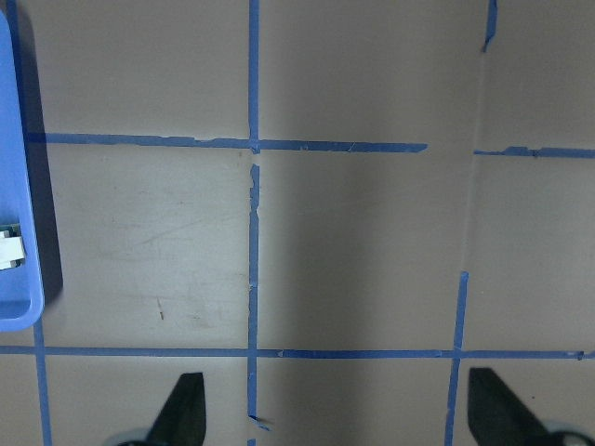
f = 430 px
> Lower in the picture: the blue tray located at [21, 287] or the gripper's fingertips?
the gripper's fingertips
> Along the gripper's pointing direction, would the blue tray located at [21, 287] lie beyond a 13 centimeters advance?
yes
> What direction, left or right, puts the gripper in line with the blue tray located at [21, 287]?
left
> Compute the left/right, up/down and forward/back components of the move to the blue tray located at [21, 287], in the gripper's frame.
left 31.9 centimeters / down 4.6 centimeters / forward 30.4 centimeters
